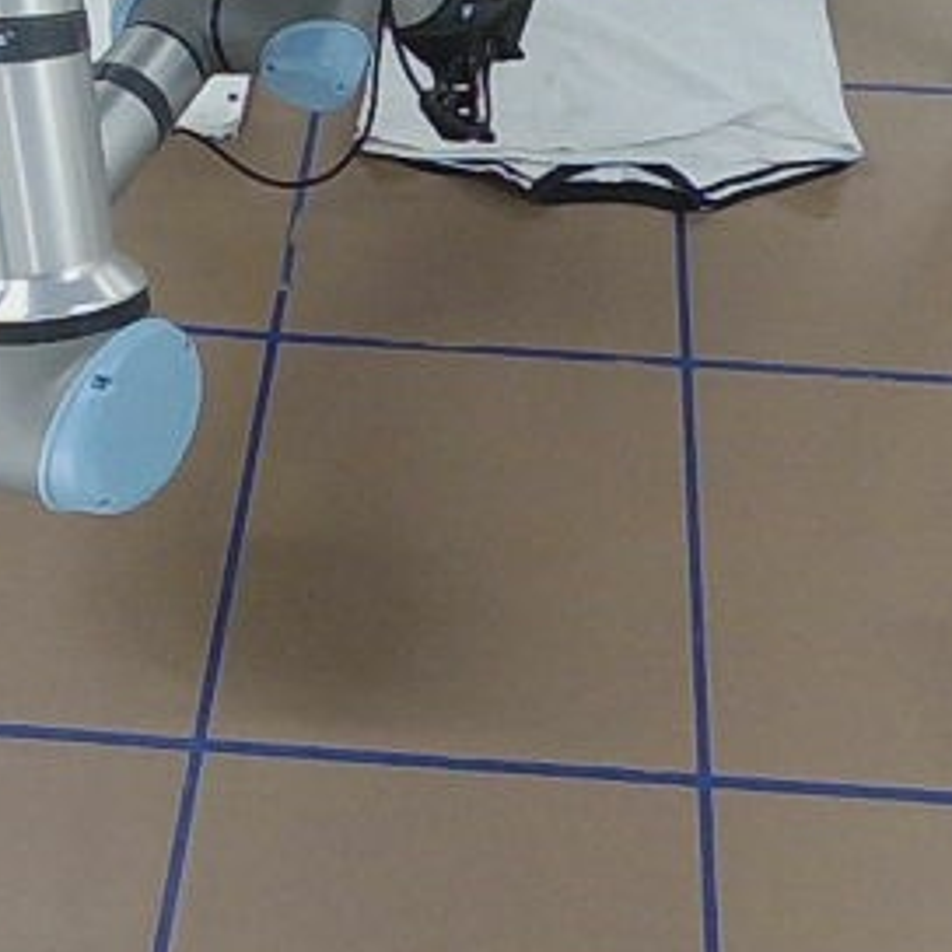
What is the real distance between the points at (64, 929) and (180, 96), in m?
0.627
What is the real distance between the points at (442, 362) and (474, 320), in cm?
6.0
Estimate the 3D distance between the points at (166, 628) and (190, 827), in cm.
16.9
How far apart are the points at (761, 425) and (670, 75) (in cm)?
46.6
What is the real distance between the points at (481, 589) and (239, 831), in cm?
27.5
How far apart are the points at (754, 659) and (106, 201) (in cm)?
64.9
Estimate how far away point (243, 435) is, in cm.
119.1
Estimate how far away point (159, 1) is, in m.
1.019
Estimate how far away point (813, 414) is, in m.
1.205
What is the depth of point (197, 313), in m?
1.267
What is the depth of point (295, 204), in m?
1.357
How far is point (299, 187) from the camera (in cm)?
136.7
